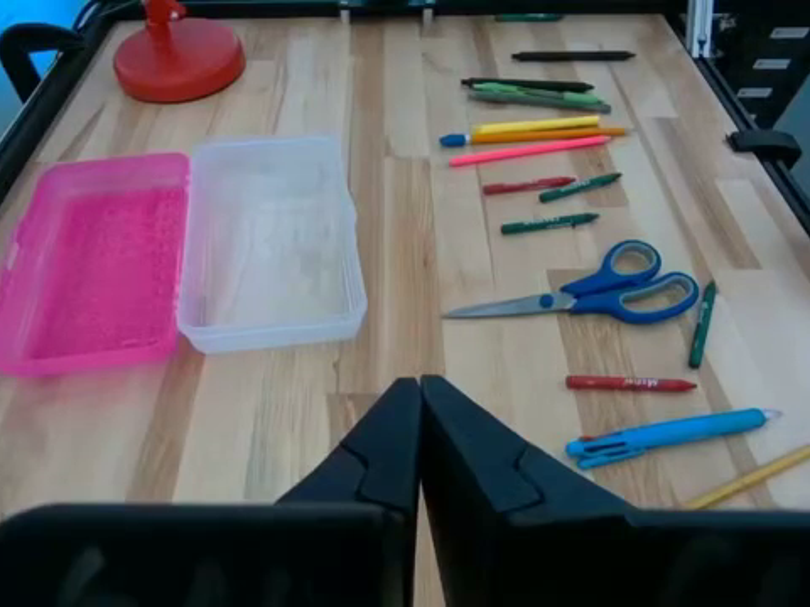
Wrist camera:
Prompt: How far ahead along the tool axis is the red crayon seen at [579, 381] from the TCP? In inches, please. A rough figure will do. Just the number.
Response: 9

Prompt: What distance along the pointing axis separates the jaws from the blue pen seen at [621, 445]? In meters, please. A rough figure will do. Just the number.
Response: 0.20

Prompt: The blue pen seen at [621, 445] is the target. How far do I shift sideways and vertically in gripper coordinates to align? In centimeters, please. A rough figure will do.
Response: 15 to the right, 14 down

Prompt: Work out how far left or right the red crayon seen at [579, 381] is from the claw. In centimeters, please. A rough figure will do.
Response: 13 to the right

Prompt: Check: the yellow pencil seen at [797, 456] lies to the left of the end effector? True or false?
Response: false

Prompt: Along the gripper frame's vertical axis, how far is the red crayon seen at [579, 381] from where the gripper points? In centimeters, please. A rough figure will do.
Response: 12 down

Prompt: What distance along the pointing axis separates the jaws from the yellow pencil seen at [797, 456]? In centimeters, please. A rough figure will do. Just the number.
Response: 20

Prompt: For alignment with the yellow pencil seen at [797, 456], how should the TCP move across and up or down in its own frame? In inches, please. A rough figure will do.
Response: 10 to the right, 6 down

